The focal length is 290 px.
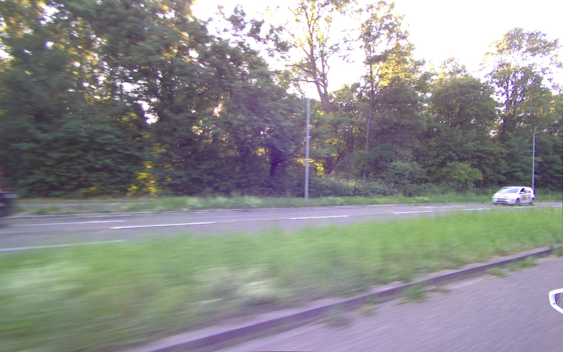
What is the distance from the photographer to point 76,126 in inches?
546

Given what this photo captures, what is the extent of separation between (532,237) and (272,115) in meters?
13.2

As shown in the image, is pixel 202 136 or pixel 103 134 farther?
pixel 202 136

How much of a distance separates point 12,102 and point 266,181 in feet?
47.4

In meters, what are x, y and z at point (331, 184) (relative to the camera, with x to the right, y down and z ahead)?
(4.01, 0.56, 24.33)

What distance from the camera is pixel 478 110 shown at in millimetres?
34553

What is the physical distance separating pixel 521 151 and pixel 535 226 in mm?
42266

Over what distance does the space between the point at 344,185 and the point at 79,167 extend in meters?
18.9

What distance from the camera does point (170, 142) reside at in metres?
17.4

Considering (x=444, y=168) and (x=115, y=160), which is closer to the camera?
(x=115, y=160)

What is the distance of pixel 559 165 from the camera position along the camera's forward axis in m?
41.6

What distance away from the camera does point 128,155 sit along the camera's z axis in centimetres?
1676

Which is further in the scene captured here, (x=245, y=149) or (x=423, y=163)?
(x=423, y=163)

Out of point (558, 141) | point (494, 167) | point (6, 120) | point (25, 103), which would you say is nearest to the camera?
point (25, 103)

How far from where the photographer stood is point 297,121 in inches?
795

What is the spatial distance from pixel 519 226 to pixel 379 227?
164 inches

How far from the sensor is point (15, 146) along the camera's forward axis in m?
14.6

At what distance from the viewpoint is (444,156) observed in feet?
112

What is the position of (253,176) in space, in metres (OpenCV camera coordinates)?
(-2.05, -0.08, 19.79)

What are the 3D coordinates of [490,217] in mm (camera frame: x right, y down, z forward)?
(5593, 1018, 7819)

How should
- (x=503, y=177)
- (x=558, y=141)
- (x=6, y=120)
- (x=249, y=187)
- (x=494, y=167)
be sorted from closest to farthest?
1. (x=6, y=120)
2. (x=249, y=187)
3. (x=494, y=167)
4. (x=503, y=177)
5. (x=558, y=141)

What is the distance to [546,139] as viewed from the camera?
41.7 meters

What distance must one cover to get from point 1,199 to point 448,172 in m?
36.6
